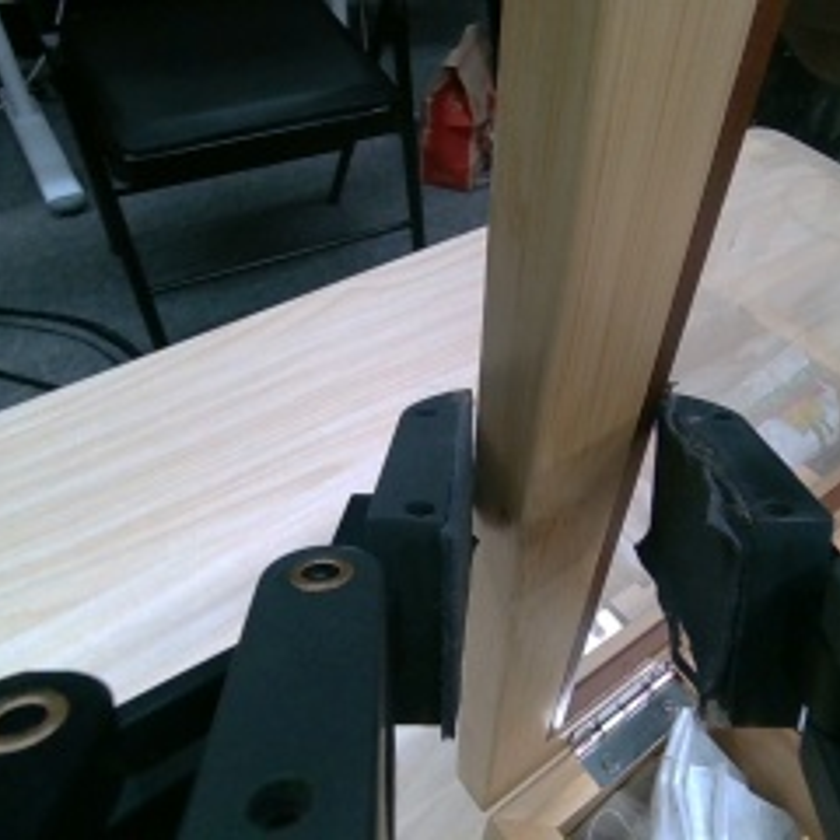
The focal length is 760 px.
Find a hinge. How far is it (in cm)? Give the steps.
Location: (621, 733)
Opposite edges: (609, 700), (654, 745)
Size in the image = √((654 - 609)² + (745 - 700)²) = 64 px
Physical size ≈ 1.6 cm
Depth = focal length × physical size / size in the image = 760 × 1.6 / 64 = 19.0 cm
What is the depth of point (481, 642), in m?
0.15
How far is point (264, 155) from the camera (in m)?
0.99
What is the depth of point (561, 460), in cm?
9.5
